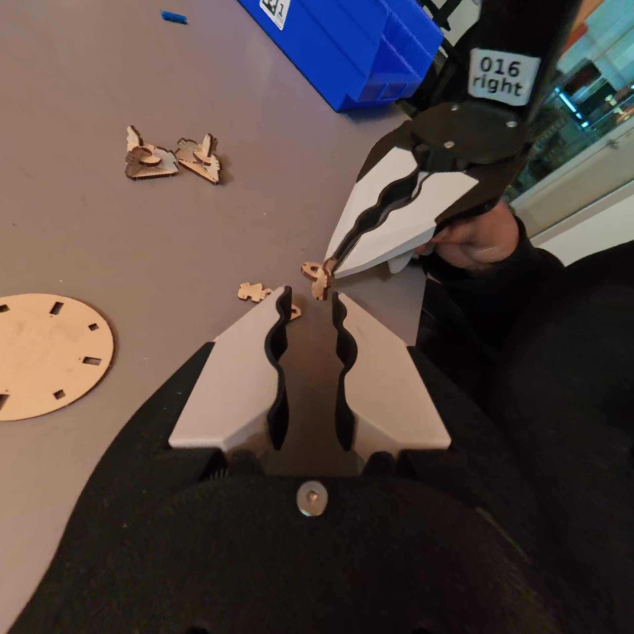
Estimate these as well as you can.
i need the depth for the point at 52,524
[cm] Format: JSON

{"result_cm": 9.5}

Can you tell me which is farther away, the point at 394,42 or the point at 513,266? Format: JSON

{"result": "point at 394,42"}

please estimate depth for the point at 84,250
[cm] Format: JSON

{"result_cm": 13.6}

